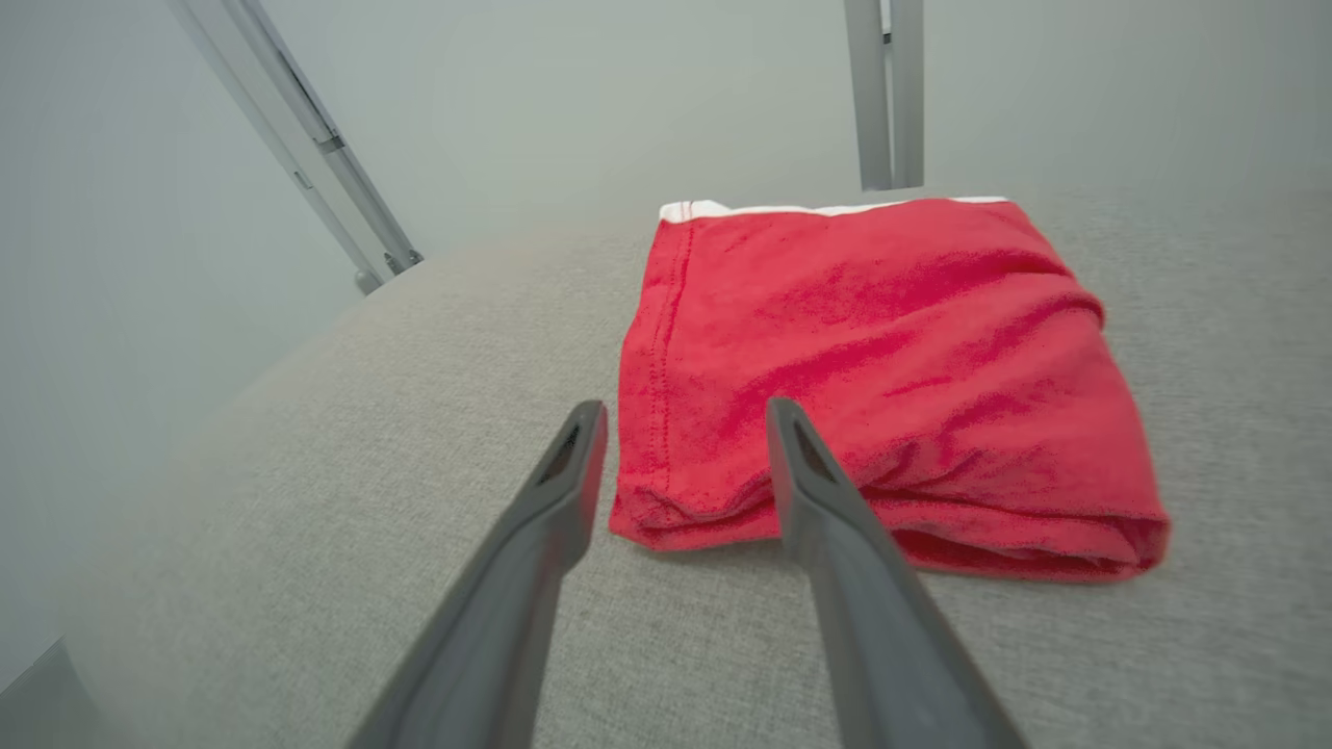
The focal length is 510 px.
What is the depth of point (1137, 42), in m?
0.465
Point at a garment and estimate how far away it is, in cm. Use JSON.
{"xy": [903, 313], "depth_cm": 19.0}
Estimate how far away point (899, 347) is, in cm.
17.0
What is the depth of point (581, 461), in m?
0.092
